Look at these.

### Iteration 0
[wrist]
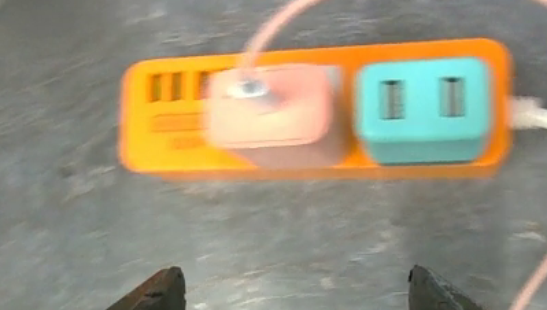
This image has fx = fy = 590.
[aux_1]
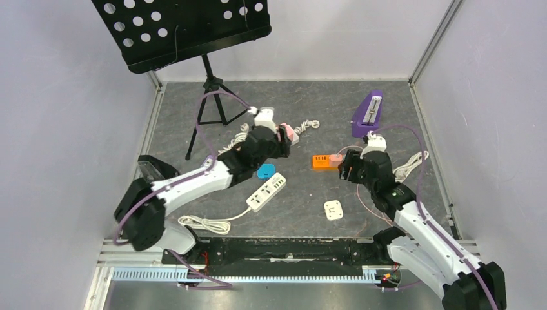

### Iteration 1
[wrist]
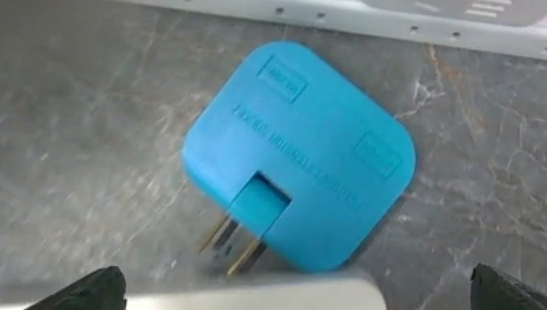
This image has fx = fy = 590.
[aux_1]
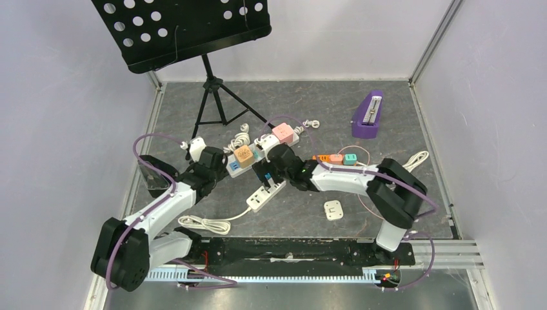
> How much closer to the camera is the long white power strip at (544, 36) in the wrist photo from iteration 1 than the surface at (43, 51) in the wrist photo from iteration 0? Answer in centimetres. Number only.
14.9
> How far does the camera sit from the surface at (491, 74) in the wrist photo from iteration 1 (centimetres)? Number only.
19.9
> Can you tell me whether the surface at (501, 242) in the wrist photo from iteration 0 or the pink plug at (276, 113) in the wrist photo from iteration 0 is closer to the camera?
pink plug at (276, 113) in the wrist photo from iteration 0
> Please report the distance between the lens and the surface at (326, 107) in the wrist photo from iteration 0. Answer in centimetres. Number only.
19.1
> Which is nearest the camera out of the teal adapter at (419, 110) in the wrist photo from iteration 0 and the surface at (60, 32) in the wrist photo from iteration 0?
teal adapter at (419, 110) in the wrist photo from iteration 0
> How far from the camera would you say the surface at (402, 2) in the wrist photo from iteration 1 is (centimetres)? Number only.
15.8
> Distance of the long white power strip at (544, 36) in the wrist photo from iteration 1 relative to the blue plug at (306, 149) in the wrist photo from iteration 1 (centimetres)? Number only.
7.7
